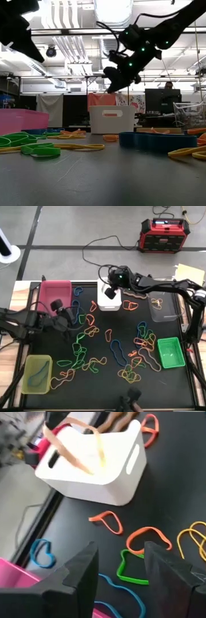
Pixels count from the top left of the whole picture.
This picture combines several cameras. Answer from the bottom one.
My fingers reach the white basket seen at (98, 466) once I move one inch to the left, one inch up and thirteen inches forward.
